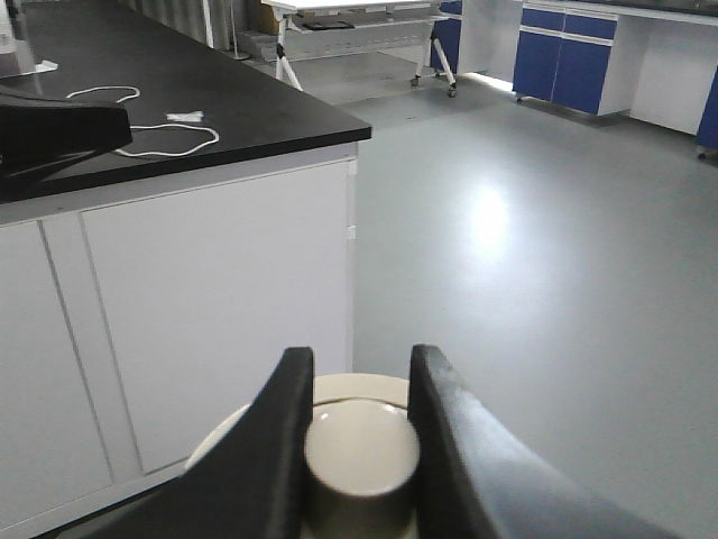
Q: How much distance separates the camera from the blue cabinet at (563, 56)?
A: about 3769 mm
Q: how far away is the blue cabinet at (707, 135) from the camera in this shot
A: about 3086 mm
